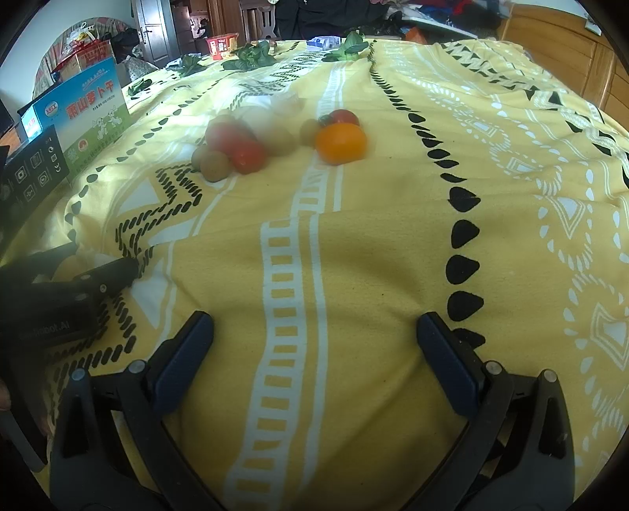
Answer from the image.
From the camera, how far is the orange tomato seen at (340, 142)? Answer: 154 millimetres
What's the spatial distance between the spot at (409, 269) and the spot at (245, 438)? Answer: 102 millimetres
How far away does the spot at (336, 306) sit from the point where this was shot? Answer: 101 millimetres
Which is closer to where the photo was taken from, the spot at (245, 438) or the spot at (143, 106)? Answer: the spot at (245, 438)
From the camera, how far is the spot at (482, 106)? Answer: 245 millimetres
How far does the camera sit from the spot at (409, 269)? Answer: 105 millimetres
what is distance between the orange tomato seen at (340, 142) and the spot at (310, 287) Answer: 105 millimetres
